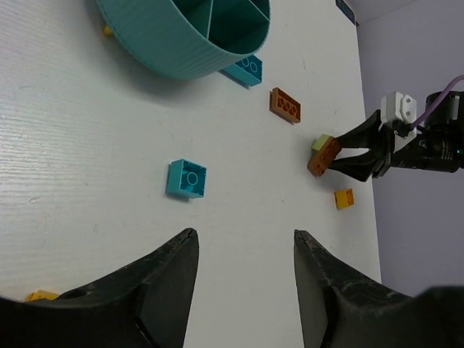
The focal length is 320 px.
Input: With the gripper held still, toward which side of the image should the teal bowl near (183, 39) be moved to come in line with it?
Output: right
Input: are my fingertips right of the small teal lego near (187, 176)? Reply YES or NO.
Output: YES
Input: To bring the orange lego near (285, 107) to the small teal lego near (187, 176), is the motion to the right or to the left in the image?
Output: left
